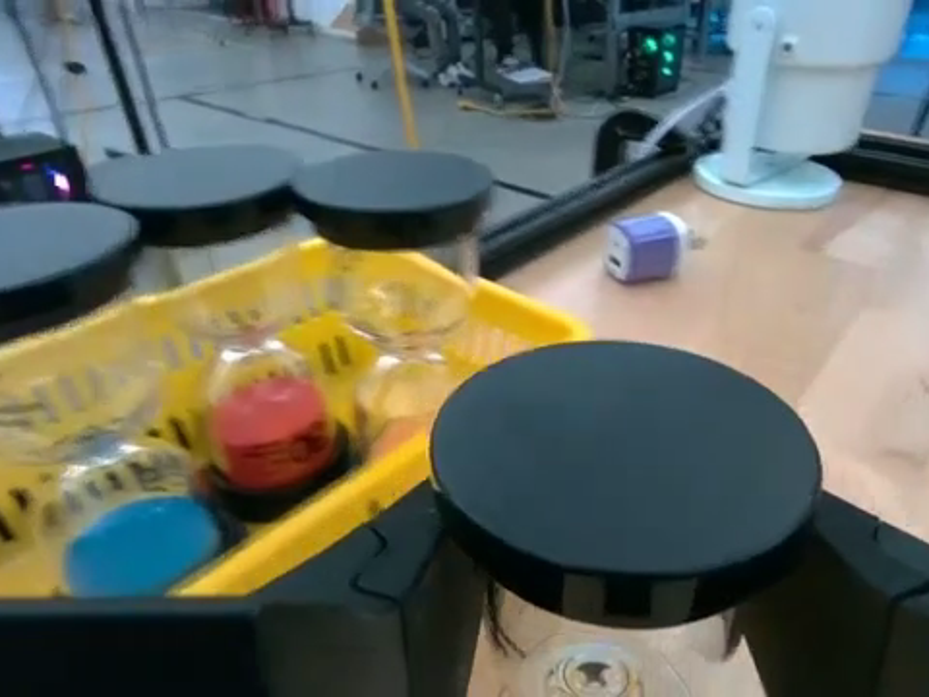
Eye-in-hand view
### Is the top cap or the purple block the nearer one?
The top cap

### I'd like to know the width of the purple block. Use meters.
Approx. 0.044 meters

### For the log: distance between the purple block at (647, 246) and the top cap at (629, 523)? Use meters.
Approx. 0.261 meters

